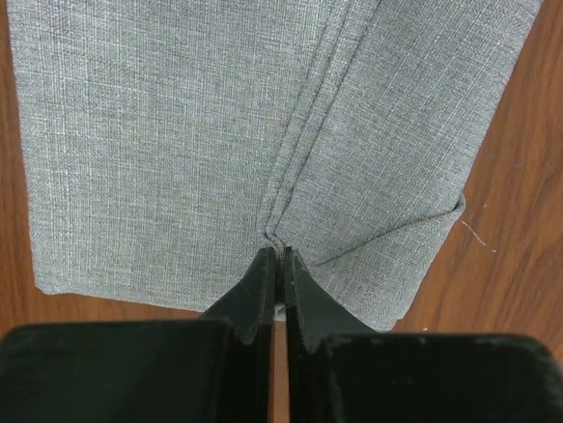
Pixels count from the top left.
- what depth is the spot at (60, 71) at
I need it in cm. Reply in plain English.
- The distance between the lens and the spot at (60, 71) is 14.6 cm.
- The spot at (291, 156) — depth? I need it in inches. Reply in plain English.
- The estimated depth of the spot at (291, 156) from the camera is 6.2 in.
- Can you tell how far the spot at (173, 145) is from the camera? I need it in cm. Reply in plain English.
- The spot at (173, 145) is at a depth of 15.7 cm.
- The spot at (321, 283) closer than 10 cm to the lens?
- no
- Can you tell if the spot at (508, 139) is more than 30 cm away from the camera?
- no
